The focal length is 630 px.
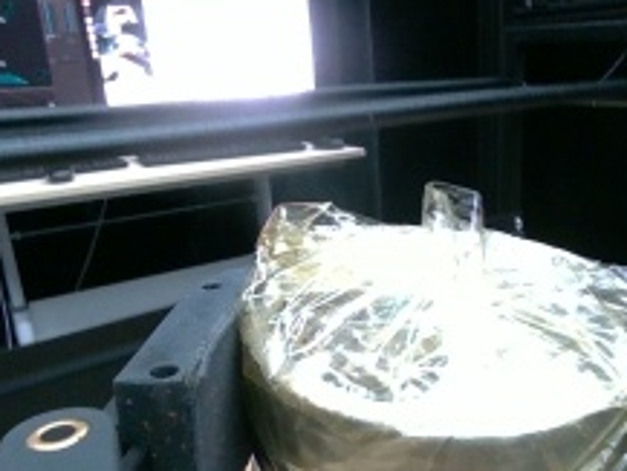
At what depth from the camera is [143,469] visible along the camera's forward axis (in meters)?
0.072

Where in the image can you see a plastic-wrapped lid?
(455,365)

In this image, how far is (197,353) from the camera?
7.9 centimetres

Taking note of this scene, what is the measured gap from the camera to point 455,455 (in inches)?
2.60

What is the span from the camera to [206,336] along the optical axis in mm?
83

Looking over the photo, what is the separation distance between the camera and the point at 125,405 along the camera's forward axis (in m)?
0.074

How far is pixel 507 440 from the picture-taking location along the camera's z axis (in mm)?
65

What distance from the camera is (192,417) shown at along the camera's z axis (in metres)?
0.074
